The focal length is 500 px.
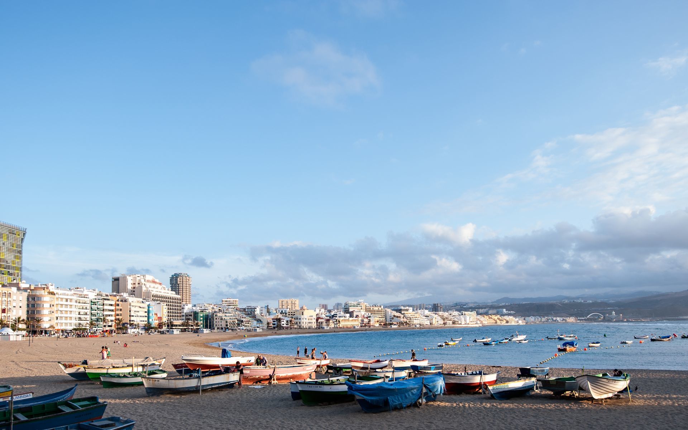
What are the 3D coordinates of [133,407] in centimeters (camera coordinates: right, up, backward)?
(-936, -859, -2225)

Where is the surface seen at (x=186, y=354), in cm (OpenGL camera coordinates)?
(-1992, -1762, -6306)

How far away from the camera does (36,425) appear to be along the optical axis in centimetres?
1463

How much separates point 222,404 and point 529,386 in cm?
1492

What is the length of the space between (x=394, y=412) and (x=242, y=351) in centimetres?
5759

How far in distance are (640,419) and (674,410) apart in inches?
118

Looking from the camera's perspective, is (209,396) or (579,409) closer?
(579,409)

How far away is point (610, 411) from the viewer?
70.0 ft

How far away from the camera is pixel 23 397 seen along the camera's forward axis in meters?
19.5

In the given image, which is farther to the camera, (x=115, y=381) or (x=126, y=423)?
(x=115, y=381)

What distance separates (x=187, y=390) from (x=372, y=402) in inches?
408

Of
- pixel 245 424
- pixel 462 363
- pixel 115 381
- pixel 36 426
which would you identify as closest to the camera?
pixel 36 426

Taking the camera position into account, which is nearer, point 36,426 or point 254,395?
point 36,426

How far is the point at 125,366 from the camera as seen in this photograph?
1198 inches

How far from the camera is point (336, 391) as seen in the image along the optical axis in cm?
2328

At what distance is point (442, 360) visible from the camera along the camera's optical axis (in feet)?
189

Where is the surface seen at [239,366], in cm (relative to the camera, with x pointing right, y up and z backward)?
(-644, -936, -3081)

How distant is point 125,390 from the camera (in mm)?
27312

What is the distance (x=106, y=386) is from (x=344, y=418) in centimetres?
1525

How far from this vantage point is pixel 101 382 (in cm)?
2930

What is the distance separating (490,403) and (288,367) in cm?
1285

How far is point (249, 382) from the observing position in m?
29.5

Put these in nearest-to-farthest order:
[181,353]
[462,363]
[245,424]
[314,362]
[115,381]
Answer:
1. [245,424]
2. [115,381]
3. [314,362]
4. [462,363]
5. [181,353]
